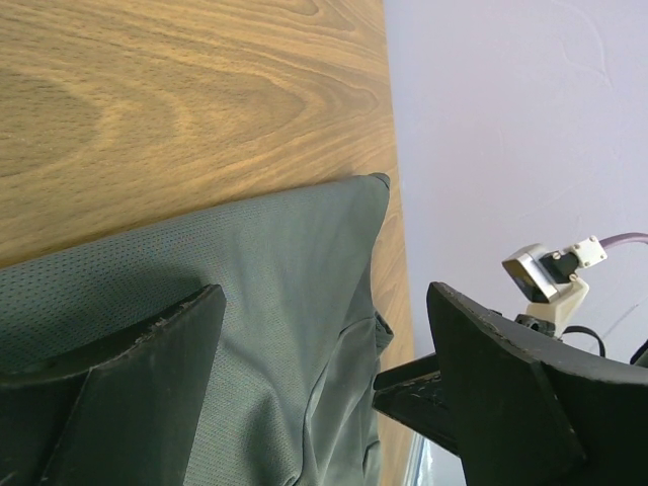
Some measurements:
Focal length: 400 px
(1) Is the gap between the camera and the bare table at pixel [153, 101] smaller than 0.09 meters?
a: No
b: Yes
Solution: a: No
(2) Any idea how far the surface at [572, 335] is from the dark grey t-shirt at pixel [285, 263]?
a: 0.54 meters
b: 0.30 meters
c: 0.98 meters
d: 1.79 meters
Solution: a: 0.54 meters
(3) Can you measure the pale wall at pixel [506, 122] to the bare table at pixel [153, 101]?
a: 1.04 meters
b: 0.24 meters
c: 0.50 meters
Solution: c: 0.50 meters
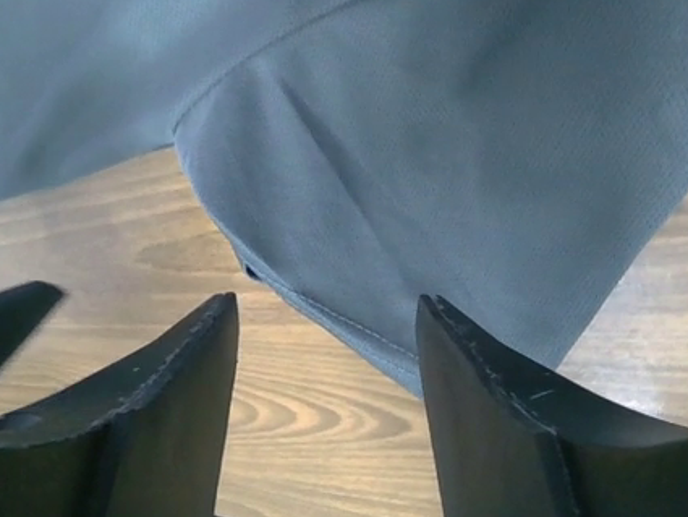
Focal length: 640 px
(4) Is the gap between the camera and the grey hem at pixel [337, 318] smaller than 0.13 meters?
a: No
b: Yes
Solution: a: No
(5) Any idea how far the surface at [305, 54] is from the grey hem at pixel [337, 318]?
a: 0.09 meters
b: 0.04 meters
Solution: a: 0.09 meters
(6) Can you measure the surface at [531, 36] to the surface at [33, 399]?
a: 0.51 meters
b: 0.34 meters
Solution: b: 0.34 meters
